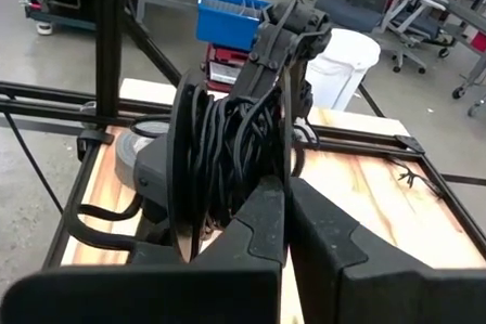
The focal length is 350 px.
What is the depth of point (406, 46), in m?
3.824
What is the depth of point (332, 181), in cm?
72.8
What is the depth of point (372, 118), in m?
0.984
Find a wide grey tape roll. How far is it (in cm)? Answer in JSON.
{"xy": [133, 140], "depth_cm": 61.2}
